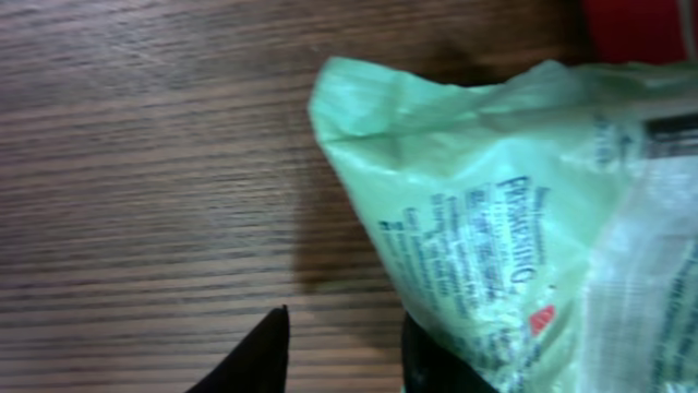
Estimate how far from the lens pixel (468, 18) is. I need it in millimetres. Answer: 66 mm
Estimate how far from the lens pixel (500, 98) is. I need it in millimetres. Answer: 63 mm
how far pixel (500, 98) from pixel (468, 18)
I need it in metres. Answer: 0.017 m
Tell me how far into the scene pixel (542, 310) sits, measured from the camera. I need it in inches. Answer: 2.7 in
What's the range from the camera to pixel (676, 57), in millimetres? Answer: 66 mm
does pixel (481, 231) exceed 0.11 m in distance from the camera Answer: No
